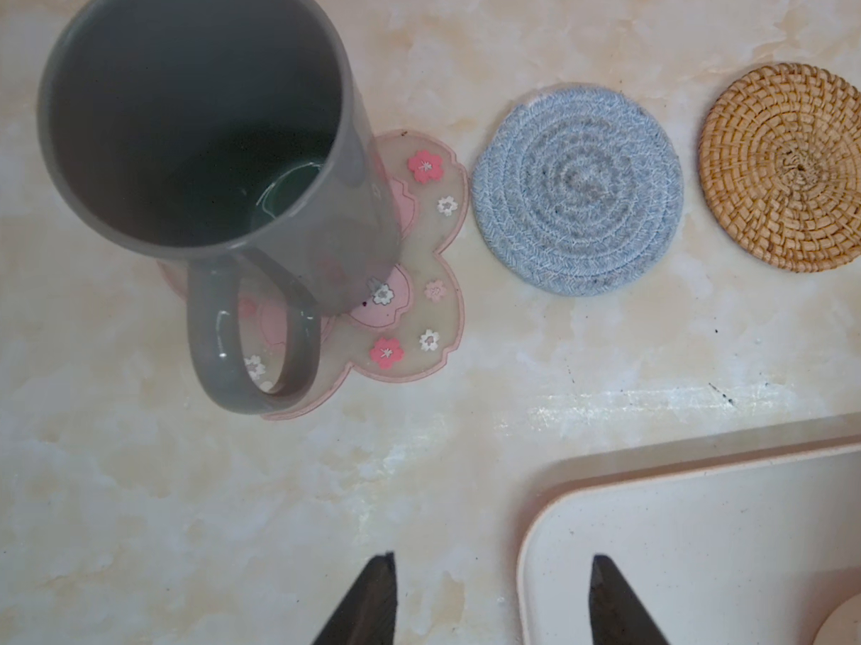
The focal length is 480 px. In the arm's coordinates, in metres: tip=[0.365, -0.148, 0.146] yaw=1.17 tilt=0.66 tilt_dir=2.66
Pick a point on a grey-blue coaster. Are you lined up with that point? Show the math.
Grey-blue coaster: pixel (579, 168)
Spot straight below the gripper: (478, 476)
Gap right in the image ≈ 0.052 m
Gap up in the image ≈ 0.142 m
Image right, in the arm's axes = (cos(yaw), sin(yaw)) = (cos(1.17), sin(1.17)) = (0.390, 0.921)
Image up, in the arm's axes = (-sin(yaw), cos(yaw)) = (-0.921, 0.390)
Move = gap right × image right + gap up × image up = 0.052 × (0.390, 0.921) + 0.142 × (-0.921, 0.390) = (-0.111, 0.103) m
New position = tip + move = (0.365, -0.148) + (-0.111, 0.103) = (0.254, -0.045) m
Distance to move = √((-0.111)² + 0.103²) = 0.151 m
Lined up (within 0.02 m)? 0.151 ≥ 0.02, so no
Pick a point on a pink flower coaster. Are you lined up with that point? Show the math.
Pink flower coaster: pixel (395, 339)
Spot straight below the gripper: (478, 476)
Gap right in the image ≈ -0.041 m
Gap up in the image ≈ 0.060 m
Image right, in the arm's axes = (cos(yaw), sin(yaw)) = (cos(1.17), sin(1.17)) = (0.390, 0.921)
Image up, in the arm's axes = (-sin(yaw), cos(yaw)) = (-0.921, 0.390)
Move = gap right × image right + gap up × image up = -0.041 × (0.390, 0.921) + 0.060 × (-0.921, 0.390) = (-0.071, -0.014) m
New position = tip + move = (0.365, -0.148) + (-0.071, -0.014) = (0.294, -0.162) m
Distance to move = √((-0.071)² + (-0.014)²) = 0.072 m
Lined up (within 0.02 m)? 0.072 ≥ 0.02, so no
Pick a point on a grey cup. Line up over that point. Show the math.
Grey cup: pixel (206, 135)
Spot straight below the gripper: (478, 476)
Gap right in the image ≈ -0.105 m
Gap up in the image ≈ 0.125 m
Image right, in the arm's axes = (cos(yaw), sin(yaw)) = (cos(1.17), sin(1.17)) = (0.390, 0.921)
Image up, in the arm's axes = (-sin(yaw), cos(yaw)) = (-0.921, 0.390)
Move = gap right × image right + gap up × image up = -0.105 × (0.390, 0.921) + 0.125 × (-0.921, 0.390) = (-0.156, -0.048) m
New position = tip + move = (0.365, -0.148) + (-0.156, -0.048) = (0.209, -0.196) m
Distance to move = √((-0.156)² + (-0.048)²) = 0.163 m
Lined up already (within 0.02 m)? 0.163 ≥ 0.02, so no
